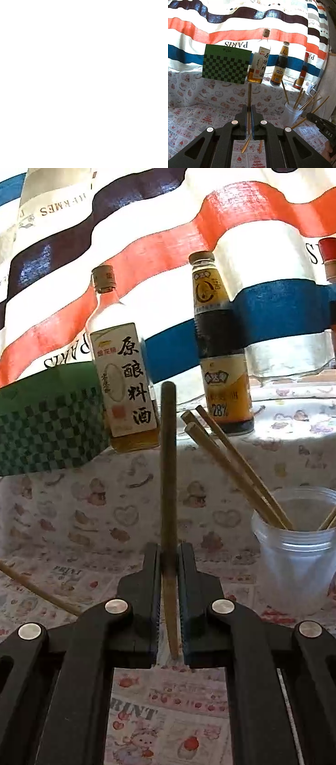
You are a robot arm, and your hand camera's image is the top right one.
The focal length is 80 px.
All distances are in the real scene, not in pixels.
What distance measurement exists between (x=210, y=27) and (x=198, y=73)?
24.1 cm

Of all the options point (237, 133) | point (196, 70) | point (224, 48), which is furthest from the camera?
point (196, 70)

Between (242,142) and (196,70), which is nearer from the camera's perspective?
(242,142)

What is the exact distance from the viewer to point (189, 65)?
28.8cm

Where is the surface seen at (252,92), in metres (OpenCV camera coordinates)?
(0.003, 0.035, 0.347)

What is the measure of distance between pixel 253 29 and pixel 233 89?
1.015 feet

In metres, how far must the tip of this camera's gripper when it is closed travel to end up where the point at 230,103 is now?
0.236

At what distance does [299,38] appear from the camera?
30.5cm

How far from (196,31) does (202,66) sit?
0.601 feet

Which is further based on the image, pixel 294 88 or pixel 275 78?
pixel 294 88

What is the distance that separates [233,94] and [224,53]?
0.170 m

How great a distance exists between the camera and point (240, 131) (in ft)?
0.219

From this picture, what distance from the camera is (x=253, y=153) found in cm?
16.6

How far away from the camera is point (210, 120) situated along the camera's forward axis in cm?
24.8

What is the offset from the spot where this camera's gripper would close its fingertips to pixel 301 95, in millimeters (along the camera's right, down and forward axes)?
(178, -2, 101)

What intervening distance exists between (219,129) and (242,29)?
15.74 inches

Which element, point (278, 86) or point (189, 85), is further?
point (278, 86)

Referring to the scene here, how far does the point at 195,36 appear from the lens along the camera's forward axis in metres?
0.243

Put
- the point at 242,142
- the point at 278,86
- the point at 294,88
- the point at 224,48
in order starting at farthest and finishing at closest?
1. the point at 294,88
2. the point at 278,86
3. the point at 224,48
4. the point at 242,142

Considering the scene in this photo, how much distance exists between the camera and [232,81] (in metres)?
0.298

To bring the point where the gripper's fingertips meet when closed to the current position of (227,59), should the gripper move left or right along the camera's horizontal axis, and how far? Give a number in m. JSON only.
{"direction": "left", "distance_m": 0.078}

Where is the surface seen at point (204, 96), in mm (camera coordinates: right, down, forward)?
(-212, 56, 306)

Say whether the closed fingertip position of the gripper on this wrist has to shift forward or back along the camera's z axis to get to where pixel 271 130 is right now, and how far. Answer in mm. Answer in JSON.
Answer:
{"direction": "back", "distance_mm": 65}

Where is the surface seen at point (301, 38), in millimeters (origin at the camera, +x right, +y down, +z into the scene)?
(263, -238, 300)

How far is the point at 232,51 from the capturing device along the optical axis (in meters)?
0.254

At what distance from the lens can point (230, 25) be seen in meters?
0.272

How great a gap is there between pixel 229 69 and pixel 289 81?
41.4cm
